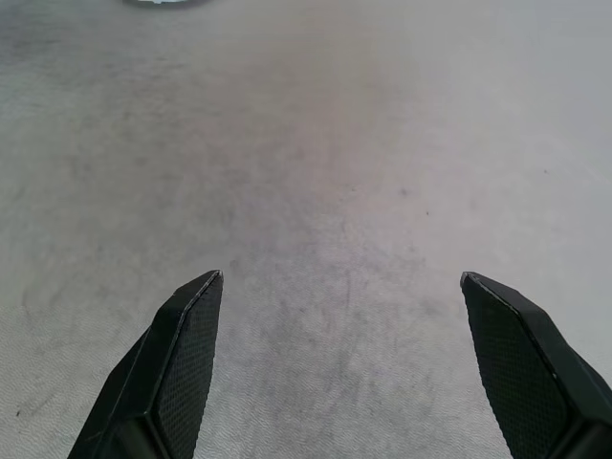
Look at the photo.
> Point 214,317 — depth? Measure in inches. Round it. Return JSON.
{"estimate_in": 4}
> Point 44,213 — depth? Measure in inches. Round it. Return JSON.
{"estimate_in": 7}
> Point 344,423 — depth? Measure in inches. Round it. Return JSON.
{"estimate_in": 6}
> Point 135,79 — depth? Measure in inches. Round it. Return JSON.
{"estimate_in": 10}
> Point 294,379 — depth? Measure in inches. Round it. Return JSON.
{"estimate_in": 6}
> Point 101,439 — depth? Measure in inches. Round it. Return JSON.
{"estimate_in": 2}
